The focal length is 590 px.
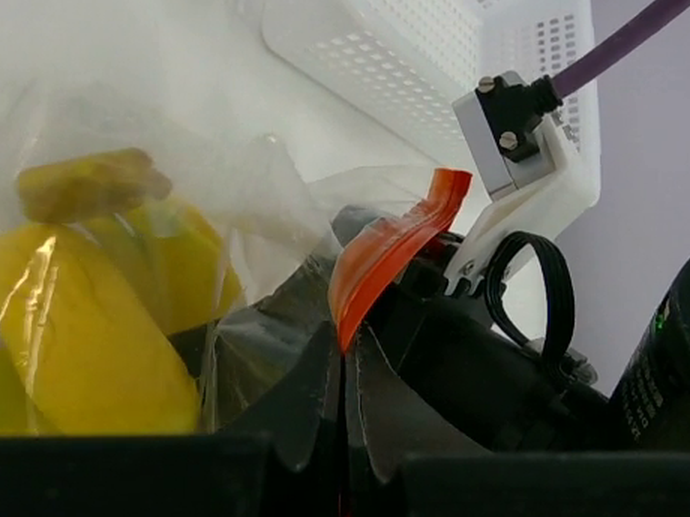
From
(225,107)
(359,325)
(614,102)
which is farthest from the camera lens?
(614,102)

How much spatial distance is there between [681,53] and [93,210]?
2.201 ft

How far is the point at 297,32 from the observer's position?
0.354 m

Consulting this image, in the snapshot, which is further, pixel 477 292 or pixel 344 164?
pixel 344 164

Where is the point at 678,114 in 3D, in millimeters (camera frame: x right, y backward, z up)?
(369, -648, 159)

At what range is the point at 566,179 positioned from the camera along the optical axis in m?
0.178

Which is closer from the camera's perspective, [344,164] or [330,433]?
[330,433]

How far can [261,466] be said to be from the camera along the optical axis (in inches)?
1.44

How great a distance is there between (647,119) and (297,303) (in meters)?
0.631

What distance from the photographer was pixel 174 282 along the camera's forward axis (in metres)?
0.247

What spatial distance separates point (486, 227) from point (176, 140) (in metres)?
0.204

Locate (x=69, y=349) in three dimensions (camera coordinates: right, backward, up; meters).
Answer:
(-0.099, -0.209, -0.033)

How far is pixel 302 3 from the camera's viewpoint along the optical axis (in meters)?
0.330

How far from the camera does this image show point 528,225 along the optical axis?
189 millimetres

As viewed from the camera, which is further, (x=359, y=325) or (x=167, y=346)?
(x=167, y=346)

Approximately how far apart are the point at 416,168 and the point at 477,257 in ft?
1.014

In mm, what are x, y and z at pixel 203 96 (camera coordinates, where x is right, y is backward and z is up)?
(-83, -342, 95)

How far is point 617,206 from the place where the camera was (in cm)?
67.5

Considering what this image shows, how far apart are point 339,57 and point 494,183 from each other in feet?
0.683

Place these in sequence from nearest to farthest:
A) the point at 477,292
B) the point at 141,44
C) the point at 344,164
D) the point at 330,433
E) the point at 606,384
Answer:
the point at 330,433, the point at 477,292, the point at 141,44, the point at 344,164, the point at 606,384

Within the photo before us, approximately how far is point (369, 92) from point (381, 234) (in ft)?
0.892

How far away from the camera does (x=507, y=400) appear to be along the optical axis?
0.568 ft

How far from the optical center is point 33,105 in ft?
0.885
